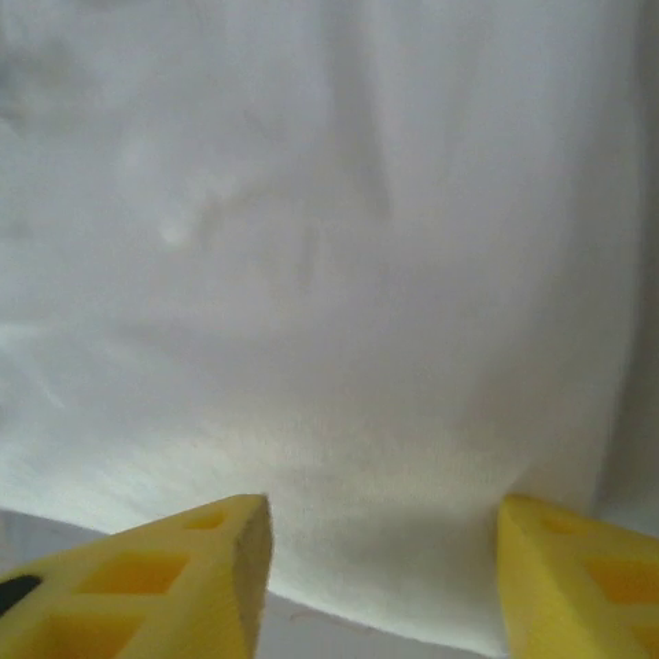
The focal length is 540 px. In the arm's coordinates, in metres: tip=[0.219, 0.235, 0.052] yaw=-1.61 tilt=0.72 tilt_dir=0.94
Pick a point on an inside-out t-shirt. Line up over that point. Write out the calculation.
Inside-out t-shirt: pixel (352, 273)
Where the gripper would land: (399, 512)
Error right in the image: about -0.011 m
Error up in the image: about 0.044 m
Image right, in the arm's axes = (cos(yaw), sin(yaw)) = (cos(-1.61), sin(-1.61)) = (-0.039, -0.999)
Image up, in the arm's axes = (-sin(yaw), cos(yaw)) = (0.999, -0.039)
Move = error right * image right + error up * image up = -0.011 * (-0.039, -0.999) + 0.044 * (0.999, -0.039) = (0.044, 0.009) m
New position = tip + move = (0.219, 0.235) + (0.044, 0.009) = (0.263, 0.244) m
Distance to move = sqrt(0.044^2 + 0.009^2) = 0.045 m
Lined up before the move (within 0.02 m)? 0.045 >= 0.02, so no
